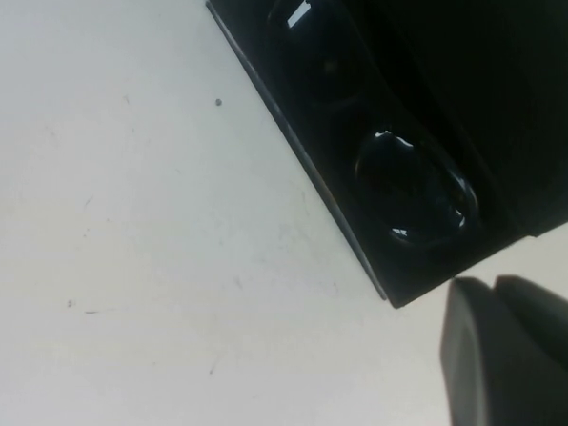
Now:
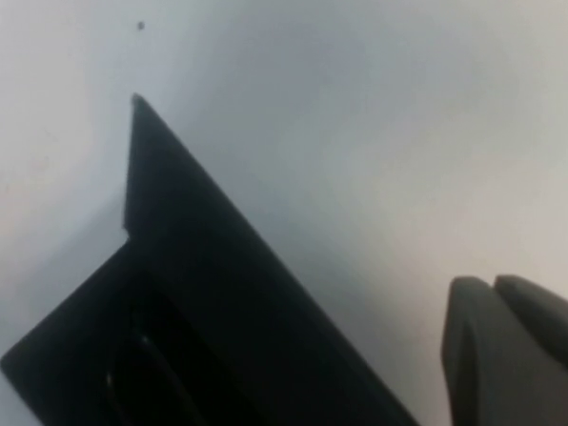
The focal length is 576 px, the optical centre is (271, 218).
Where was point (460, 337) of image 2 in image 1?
on the gripper
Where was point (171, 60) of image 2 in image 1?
out of view
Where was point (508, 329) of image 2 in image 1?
on the gripper
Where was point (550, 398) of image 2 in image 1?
on the gripper
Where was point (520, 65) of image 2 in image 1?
out of view
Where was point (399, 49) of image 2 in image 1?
out of view
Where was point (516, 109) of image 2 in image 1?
out of view
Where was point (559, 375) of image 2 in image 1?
on the gripper
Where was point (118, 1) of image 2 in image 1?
out of view
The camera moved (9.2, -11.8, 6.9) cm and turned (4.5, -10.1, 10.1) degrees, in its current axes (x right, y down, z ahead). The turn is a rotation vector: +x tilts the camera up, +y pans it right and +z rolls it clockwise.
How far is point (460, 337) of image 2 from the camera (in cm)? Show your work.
In image 1: it moves with the camera, so can't triangulate
Depth ≈ 10.9 cm
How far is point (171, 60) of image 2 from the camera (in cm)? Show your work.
In image 1: out of view, so can't triangulate
Depth ≈ 26.0 cm
